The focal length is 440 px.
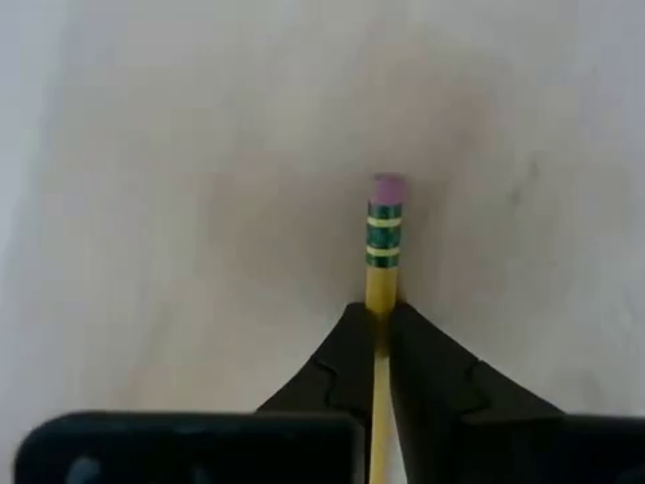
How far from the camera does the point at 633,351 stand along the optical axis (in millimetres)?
101

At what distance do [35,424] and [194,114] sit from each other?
0.336ft

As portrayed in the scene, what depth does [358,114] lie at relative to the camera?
95 mm

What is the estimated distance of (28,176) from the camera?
10.7 centimetres

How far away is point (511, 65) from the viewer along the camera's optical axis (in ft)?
0.293

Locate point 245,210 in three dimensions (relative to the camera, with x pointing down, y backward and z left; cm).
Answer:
(-0.7, -10.3, 1.8)

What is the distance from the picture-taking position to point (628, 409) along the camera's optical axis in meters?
0.105

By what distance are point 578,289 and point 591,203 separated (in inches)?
0.79

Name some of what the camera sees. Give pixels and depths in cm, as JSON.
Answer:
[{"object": "wooden pencil", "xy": [384, 256], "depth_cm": 9.8}]

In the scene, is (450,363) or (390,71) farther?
(390,71)

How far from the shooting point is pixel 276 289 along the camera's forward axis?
107mm

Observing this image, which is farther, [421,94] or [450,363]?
[421,94]

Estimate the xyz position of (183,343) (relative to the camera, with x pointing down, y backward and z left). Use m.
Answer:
(0.027, -0.114, 0.037)

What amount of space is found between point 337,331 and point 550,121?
0.205 ft

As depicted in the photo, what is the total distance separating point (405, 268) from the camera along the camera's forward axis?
0.102 metres

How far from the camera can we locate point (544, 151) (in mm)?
93

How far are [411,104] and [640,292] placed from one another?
0.067 m

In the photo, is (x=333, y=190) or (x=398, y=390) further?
(x=333, y=190)
